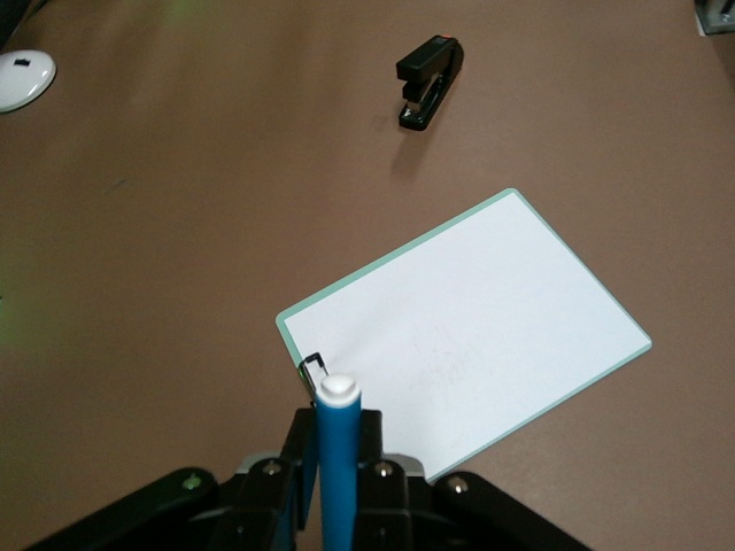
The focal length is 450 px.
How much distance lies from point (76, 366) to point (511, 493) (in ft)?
1.562

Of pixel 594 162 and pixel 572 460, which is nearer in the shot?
pixel 572 460

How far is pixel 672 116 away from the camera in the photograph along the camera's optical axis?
20.62 inches

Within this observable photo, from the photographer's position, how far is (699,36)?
57.1cm

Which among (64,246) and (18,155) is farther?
(18,155)

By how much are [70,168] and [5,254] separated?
14.9 cm

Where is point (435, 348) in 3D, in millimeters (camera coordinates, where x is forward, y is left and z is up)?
(442, -65, -70)

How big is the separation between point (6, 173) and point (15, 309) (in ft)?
0.817

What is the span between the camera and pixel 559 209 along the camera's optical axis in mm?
492

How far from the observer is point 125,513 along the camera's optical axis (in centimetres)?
9.9

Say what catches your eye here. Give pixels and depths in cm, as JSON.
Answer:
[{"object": "blue marker", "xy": [339, 431], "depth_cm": 14.3}]

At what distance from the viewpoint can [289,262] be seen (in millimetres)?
516

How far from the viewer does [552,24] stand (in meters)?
0.622

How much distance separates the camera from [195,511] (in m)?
0.104

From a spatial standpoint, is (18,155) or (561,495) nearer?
(561,495)

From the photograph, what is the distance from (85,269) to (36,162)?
0.786ft

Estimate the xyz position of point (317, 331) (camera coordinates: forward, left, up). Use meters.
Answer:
(0.469, 0.056, -0.057)

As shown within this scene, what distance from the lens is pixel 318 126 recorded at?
605mm
